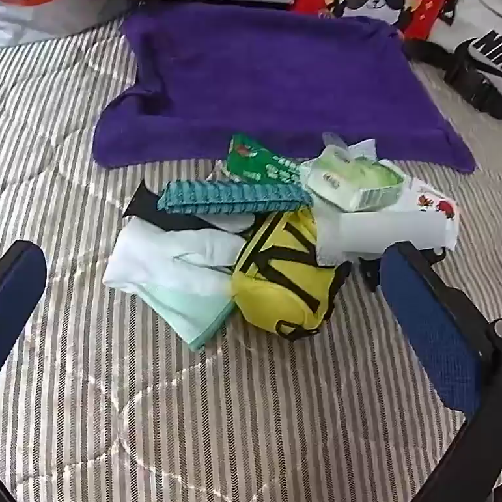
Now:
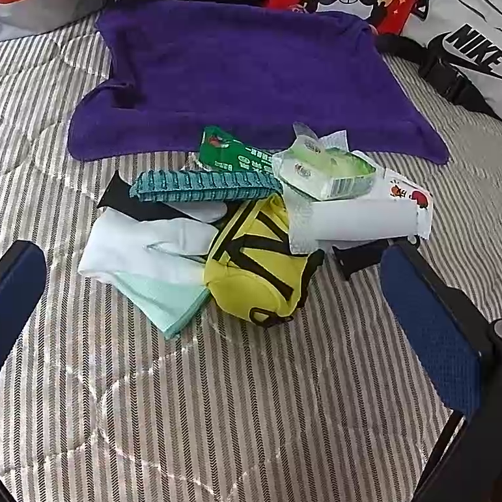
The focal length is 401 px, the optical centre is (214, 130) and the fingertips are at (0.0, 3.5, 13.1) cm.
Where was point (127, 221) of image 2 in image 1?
[153, 231]
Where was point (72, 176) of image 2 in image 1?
[97, 184]
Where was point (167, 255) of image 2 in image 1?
[193, 266]
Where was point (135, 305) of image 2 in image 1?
[160, 316]
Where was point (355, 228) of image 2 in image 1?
[383, 239]
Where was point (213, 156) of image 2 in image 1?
[240, 165]
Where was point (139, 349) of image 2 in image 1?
[163, 360]
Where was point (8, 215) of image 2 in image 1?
[31, 222]
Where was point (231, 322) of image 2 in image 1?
[257, 334]
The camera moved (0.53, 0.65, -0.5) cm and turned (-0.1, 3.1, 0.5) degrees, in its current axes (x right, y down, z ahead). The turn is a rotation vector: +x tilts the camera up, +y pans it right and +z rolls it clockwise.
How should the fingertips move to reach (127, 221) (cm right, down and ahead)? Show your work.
Same point in image 1: (153, 231)
Lens distortion: small
Corrected for the turn = (153, 231) rotated by (0.1, -3.1, -0.5) degrees = (132, 232)
Shift in y = 232 - 221 = 11 px
Pixels from centre = 232 - 130 = 102 px
Depth = (focal length × move down - pixels from centre × move ahead) / shift = (401 × 0.65 - 102 × (-0.5)) / 11 = (260.65 - (-51)) / 11 = 311.65 / 11 = 28.3 cm
Right of the camera ≈ -6.4 cm
Down from the camera ≈ 6.7 cm
From the fingertips = (right, down, depth) - fingertips = (-6.4, 6.7, 28.3) - (0.0, 3.5, 13.1) = (-6.4, 3.2, 15.2) cm
Would closing now pinch that exact spot? no
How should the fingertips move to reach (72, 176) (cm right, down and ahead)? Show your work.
Same point in image 1: (97, 184)
Lens distortion: small
Corrected for the turn = (97, 184) rotated by (0.1, -3.1, -0.5) degrees = (74, 185)
Shift in y = 185 - 176 = 9 px, too small to triangulate
Depth ≈ 33.5 cm
Right of the camera ≈ -12.4 cm
Down from the camera ≈ 4.1 cm
From the fingertips = (right, down, depth) - fingertips = (-12.4, 4.1, 33.5) - (0.0, 3.5, 13.1) = (-12.4, 0.6, 20.4) cm
Would closing now pinch that exact spot? no
